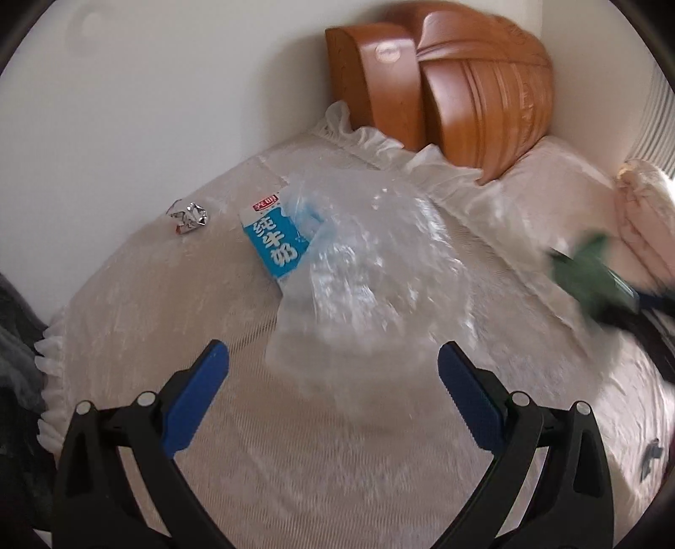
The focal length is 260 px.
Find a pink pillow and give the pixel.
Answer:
(648, 215)

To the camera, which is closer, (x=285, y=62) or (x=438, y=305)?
(x=438, y=305)

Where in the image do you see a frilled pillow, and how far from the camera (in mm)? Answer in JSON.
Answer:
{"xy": [363, 140], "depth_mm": 362}

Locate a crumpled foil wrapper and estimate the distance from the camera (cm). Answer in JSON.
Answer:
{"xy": [188, 216], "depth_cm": 30.1}

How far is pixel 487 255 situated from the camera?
238 mm

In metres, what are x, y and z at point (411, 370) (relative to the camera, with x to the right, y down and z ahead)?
(0.063, 0.077, 0.192)

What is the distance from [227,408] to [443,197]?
31.7 centimetres

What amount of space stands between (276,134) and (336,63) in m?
0.164

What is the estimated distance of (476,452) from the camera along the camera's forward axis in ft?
0.477

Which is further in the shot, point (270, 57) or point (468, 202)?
point (270, 57)

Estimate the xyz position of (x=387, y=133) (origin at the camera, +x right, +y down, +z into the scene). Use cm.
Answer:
(9.2, -23.9, 38.7)

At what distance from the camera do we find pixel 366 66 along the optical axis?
293 mm

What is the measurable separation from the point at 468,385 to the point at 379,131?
0.395m

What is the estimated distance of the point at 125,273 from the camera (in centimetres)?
29.8

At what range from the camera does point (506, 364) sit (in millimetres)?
179

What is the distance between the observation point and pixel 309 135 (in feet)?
1.373

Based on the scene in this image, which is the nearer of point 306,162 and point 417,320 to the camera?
point 417,320

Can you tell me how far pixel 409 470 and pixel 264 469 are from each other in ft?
0.371

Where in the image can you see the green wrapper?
[591,274]

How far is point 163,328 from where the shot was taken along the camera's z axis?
23.8 cm

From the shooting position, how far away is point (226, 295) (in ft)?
0.823

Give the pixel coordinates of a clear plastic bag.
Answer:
[363,270]

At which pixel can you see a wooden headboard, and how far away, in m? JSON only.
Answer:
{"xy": [476, 97], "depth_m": 0.427}
